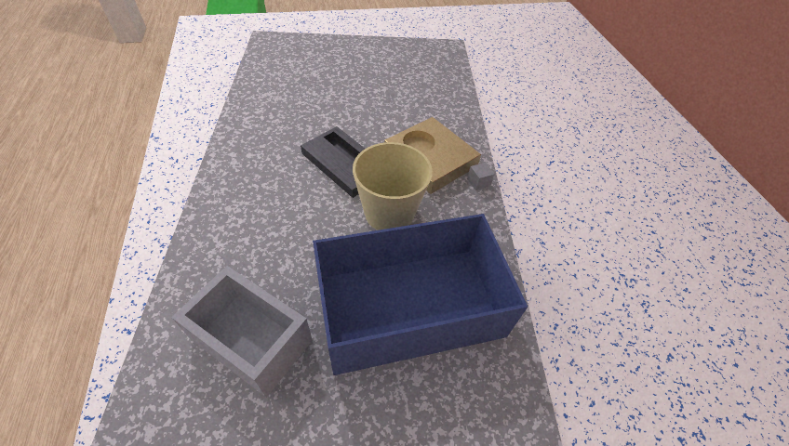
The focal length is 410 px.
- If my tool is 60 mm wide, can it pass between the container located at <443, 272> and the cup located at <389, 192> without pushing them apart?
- no
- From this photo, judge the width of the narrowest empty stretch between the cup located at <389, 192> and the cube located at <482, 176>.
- 84 mm
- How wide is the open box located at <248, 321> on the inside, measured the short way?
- 48 mm
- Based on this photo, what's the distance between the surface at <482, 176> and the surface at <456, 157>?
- 44 mm
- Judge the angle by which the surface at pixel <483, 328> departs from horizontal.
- 90 degrees
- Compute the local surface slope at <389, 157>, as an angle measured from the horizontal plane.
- 80 degrees
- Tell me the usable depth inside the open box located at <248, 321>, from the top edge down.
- 42 mm
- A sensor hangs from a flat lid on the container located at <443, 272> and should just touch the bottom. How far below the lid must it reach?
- 65 mm
